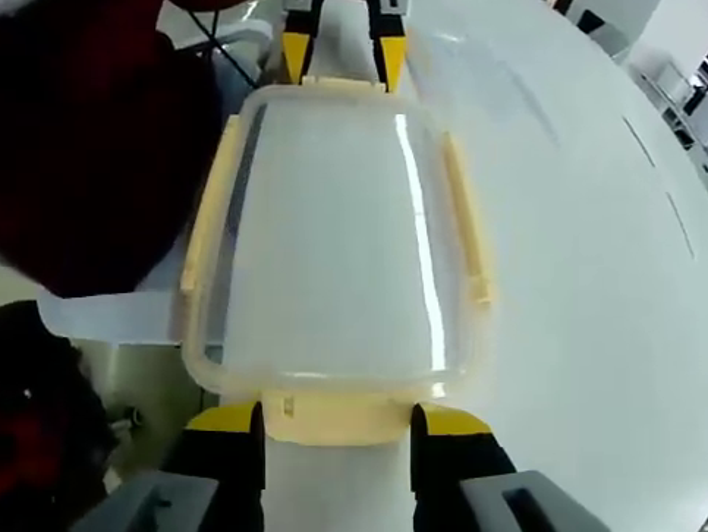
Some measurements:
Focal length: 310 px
deeper object, the spot at x=485, y=154 vs the spot at x=346, y=381 = The spot at x=485, y=154.
which nearer the spot at x=318, y=471 or the spot at x=537, y=277 = The spot at x=318, y=471.
farther from lens, the spot at x=273, y=506 or the spot at x=299, y=128 = The spot at x=299, y=128.
the spot at x=285, y=19 range from camera = 7.1 inches.
